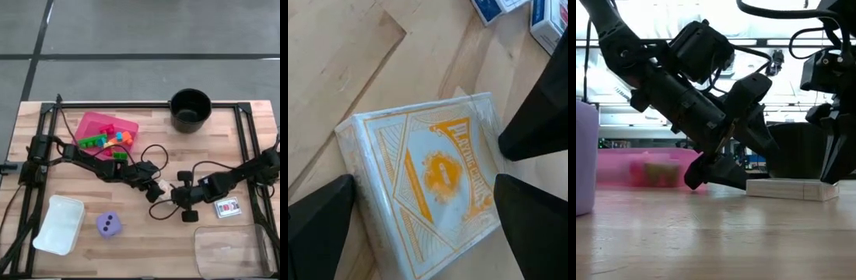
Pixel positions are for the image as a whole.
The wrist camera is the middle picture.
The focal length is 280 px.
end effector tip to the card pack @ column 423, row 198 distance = 0.7 centimeters
